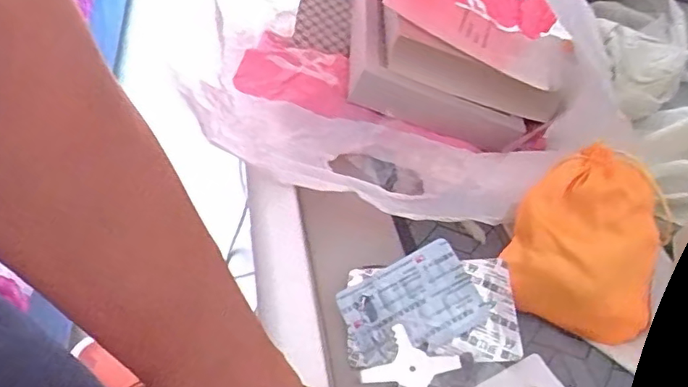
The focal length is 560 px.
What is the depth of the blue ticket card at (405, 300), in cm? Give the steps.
Endpoints: (348, 356), (479, 292)
True span ~ 9.5 cm
Span in the image = sqrt((479 - 348)**2 + (356 - 292)**2) = 146 px
Distance from the camera = focal length * true span / span in the image = 560 * 9.5 / 146 = 36.4 cm
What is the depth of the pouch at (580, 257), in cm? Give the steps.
Endpoints: (597, 143), (597, 343)
True span ~ 13.3 cm
Span in the image = 343 - 143 = 200 px
Distance from the camera = focal length * true span / span in the image = 560 * 13.3 / 200 = 37.2 cm
